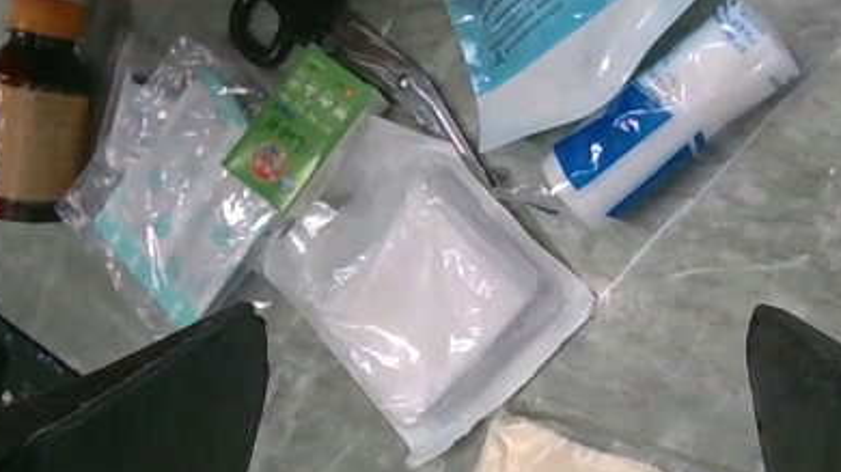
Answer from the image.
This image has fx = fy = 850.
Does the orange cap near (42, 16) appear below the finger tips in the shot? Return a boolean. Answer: False.
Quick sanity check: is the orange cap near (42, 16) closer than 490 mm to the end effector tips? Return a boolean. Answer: True
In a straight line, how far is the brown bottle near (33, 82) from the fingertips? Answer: 311 mm.
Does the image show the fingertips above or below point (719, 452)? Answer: Above.
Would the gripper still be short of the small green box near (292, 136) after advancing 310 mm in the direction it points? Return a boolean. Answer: False
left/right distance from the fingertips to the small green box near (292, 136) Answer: Left 87 mm.
